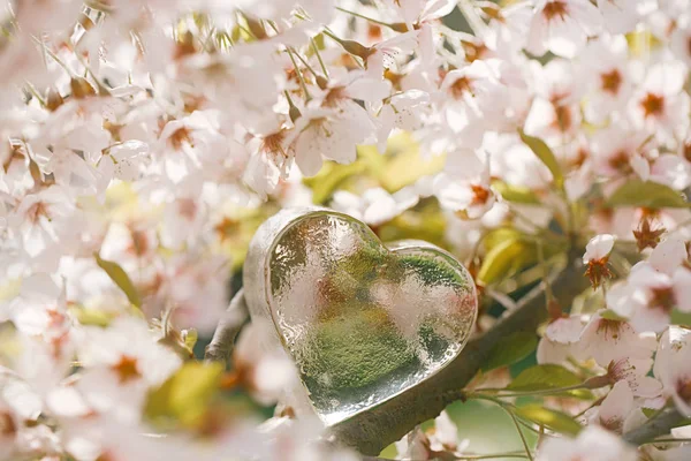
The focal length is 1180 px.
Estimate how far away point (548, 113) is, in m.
0.476
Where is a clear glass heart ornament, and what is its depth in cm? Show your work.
Pixel: (357, 308)
Edges: (249, 252), (454, 356)
Size in the image = √((454 - 249)² + (356 - 252)²) = 230 px
Physical size ≈ 7.4 cm
Distance = focal length × physical size / size in the image = 1180 × 7.4 / 230 = 38.0 cm
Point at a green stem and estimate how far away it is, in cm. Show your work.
Pixel: (537, 392)
Edges: (471, 394), (589, 387)
Size in the image = √((589 - 471)² + (394 - 387)²) = 118 px
Physical size ≈ 3.8 cm
Distance = focal length × physical size / size in the image = 1180 × 3.8 / 118 = 38.0 cm
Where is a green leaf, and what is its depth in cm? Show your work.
Pixel: (646, 196)
Edges: (613, 194), (685, 198)
Size in the image = √((685 - 613)² + (198 - 194)²) = 72 px
Physical size ≈ 2.7 cm
Distance = focal length × physical size / size in the image = 1180 × 2.7 / 72 = 44.2 cm
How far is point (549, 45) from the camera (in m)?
0.408
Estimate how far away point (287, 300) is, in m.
0.368
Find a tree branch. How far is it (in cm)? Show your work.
Pixel: (454, 372)
Edges: (352, 446), (581, 273)
Size in the image = √((581 - 352)² + (446 - 273)²) = 287 px
Physical size ≈ 9.9 cm
Distance = focal length × physical size / size in the image = 1180 × 9.9 / 287 = 40.7 cm
